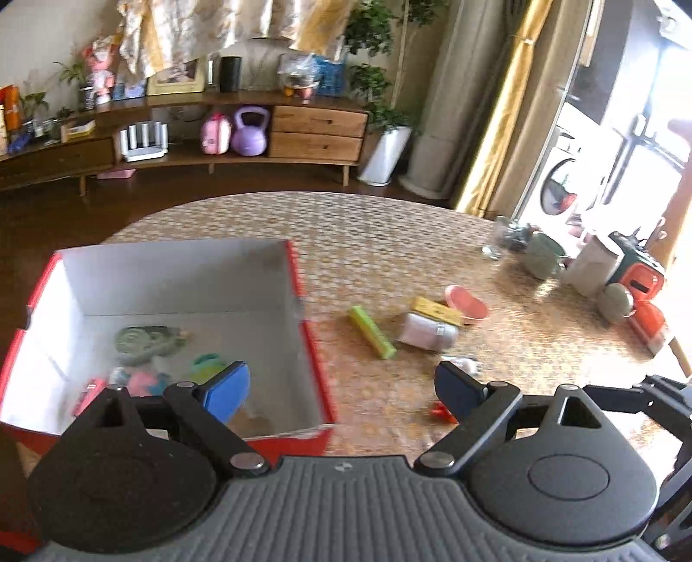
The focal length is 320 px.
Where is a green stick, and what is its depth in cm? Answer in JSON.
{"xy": [373, 331], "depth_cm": 39.5}
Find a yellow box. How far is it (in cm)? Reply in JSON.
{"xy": [437, 311], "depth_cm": 42.0}
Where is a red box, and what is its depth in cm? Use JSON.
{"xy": [312, 346], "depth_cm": 24.4}
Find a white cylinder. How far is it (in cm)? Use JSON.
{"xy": [426, 332], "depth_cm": 38.0}
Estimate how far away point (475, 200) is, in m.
1.780
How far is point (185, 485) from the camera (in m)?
0.047
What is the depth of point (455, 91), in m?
1.520
